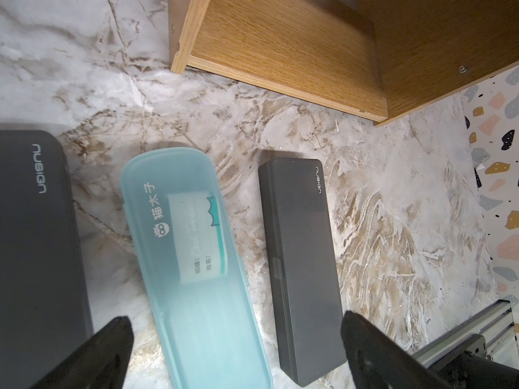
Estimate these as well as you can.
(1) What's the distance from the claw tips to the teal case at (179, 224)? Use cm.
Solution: The gap is 8.8 cm.
